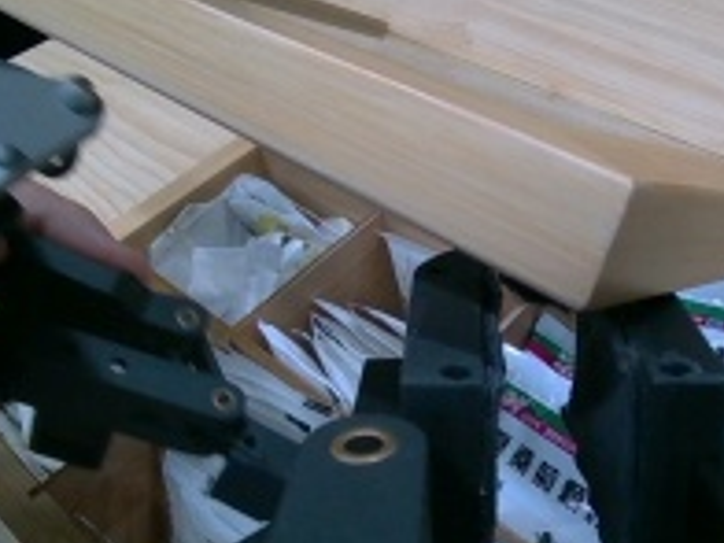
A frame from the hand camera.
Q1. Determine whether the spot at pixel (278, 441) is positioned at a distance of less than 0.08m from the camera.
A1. no

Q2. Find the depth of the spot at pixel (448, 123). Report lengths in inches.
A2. 3.0in

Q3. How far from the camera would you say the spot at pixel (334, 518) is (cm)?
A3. 6.2cm

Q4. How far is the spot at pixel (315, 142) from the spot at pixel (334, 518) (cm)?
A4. 4.2cm

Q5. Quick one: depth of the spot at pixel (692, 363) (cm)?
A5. 7.2cm

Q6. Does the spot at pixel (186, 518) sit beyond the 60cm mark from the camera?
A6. no

